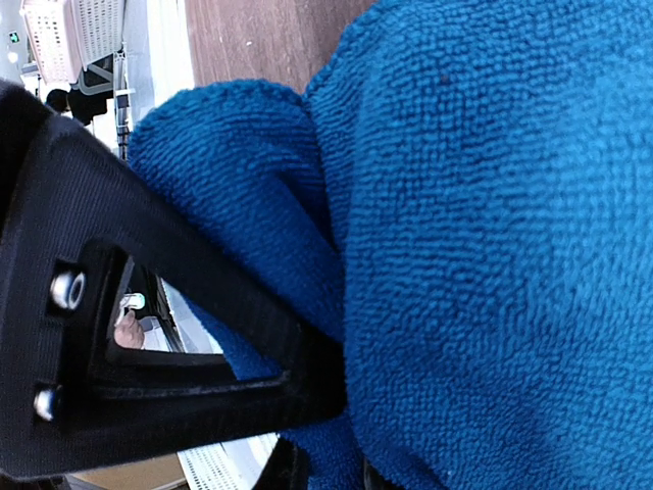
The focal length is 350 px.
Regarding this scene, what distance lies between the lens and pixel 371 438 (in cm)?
6.5

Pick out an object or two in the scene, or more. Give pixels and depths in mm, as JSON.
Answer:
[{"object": "blue towel", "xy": [490, 255], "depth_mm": 47}]

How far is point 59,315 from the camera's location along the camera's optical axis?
0.046m

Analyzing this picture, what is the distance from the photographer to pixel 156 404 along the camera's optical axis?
5.6cm

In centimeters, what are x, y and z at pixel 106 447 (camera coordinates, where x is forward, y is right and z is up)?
(4.6, -4.1, -3.8)

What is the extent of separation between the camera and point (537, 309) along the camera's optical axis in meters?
0.044

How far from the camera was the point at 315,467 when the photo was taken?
2.90 inches

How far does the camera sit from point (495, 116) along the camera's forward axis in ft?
0.145

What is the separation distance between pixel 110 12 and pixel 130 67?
0.149 m

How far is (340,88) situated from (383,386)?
0.059 meters

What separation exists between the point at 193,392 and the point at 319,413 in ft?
0.091

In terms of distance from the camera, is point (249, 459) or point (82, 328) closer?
point (82, 328)

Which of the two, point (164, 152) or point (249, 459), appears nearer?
point (164, 152)

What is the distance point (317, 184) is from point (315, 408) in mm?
47

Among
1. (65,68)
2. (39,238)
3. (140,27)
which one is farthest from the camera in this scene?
(65,68)

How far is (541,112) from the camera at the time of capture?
4.0 centimetres

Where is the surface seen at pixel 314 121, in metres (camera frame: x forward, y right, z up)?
(0.068, -0.003, 0.025)

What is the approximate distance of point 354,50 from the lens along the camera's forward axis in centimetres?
6.2
